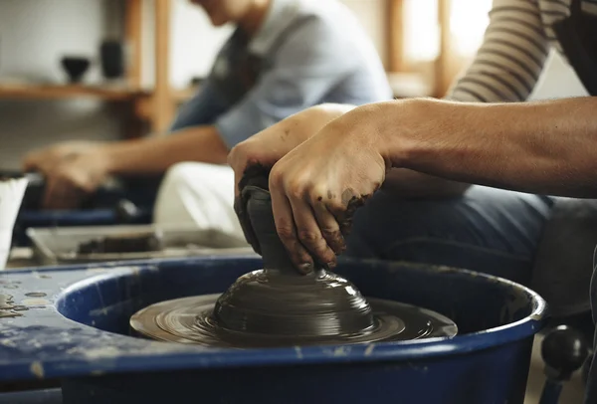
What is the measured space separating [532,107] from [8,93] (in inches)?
117

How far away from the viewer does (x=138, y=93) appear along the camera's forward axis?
3.43 metres

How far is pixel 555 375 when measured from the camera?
0.79m

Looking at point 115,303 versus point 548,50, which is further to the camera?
point 548,50

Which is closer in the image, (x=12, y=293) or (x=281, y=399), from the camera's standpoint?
(x=281, y=399)

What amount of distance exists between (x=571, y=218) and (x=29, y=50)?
3146 mm

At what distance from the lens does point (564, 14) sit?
40.6 inches

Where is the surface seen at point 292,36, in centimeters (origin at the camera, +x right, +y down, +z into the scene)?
(-2, -46, 206)

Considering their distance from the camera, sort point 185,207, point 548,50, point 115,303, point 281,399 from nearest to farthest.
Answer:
1. point 281,399
2. point 115,303
3. point 548,50
4. point 185,207

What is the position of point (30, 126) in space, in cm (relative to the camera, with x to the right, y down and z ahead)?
(-130, -36, 364)

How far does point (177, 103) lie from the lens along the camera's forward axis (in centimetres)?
372

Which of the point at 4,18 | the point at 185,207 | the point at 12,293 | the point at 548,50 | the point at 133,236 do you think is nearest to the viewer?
the point at 12,293

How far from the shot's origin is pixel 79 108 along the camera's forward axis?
146 inches

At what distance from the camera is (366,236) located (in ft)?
3.55

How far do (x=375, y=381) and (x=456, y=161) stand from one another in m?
0.28

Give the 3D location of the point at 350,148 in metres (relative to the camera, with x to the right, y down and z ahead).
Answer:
(0.05, -0.05, 0.70)

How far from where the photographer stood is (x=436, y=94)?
11.7 feet

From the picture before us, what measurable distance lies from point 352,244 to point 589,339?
1.14 feet

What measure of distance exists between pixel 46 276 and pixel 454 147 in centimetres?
46

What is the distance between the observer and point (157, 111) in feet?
11.2

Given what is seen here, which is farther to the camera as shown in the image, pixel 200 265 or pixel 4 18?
pixel 4 18

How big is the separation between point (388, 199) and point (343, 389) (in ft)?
1.78

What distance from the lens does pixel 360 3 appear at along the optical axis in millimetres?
4090
